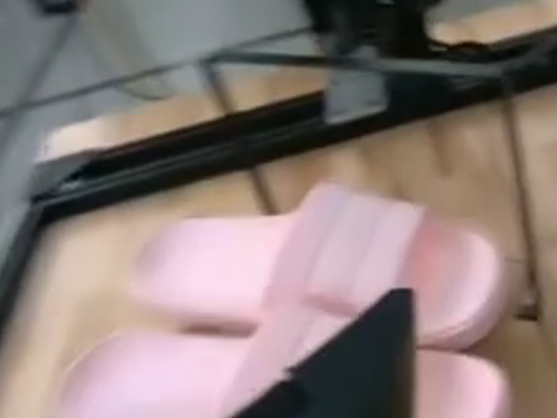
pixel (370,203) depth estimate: 0.415 m
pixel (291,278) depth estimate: 0.390 m
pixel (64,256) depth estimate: 0.674 m
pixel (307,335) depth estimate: 0.365 m
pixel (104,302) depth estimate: 0.605 m
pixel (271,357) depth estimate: 0.358 m
